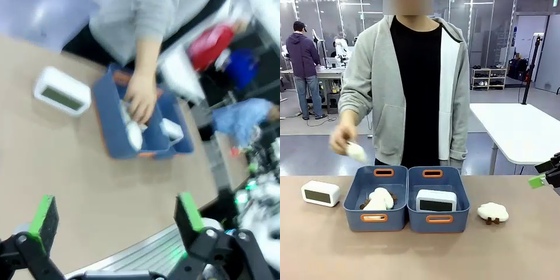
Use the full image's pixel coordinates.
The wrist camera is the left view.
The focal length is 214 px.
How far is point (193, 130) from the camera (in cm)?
116.0
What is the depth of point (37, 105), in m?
0.488
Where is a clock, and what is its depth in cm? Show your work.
Pixel: (62, 91)
Endpoints: (55, 108), (71, 76)
Size in the image = sqrt((71 - 55)^2 + (108 - 76)^2) = 36 px
True size ≈ 8.7 cm
Distance = focal length * true size / size in the image = 214 * 8.7 / 36 = 51.7 cm
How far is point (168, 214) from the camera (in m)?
0.693
